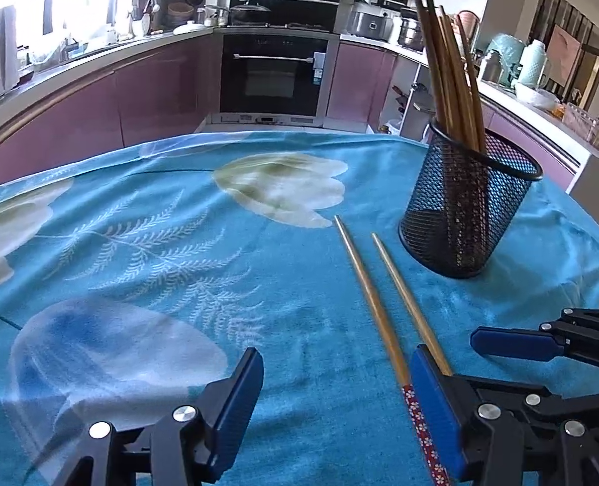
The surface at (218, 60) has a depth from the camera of 76.1 inches.
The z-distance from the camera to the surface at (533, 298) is 7.8 inches.
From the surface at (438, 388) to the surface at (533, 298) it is 7.5 inches.
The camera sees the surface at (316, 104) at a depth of 87.7 inches.
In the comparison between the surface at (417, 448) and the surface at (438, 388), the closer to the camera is the surface at (438, 388).
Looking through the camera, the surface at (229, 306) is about 7.0 inches away.
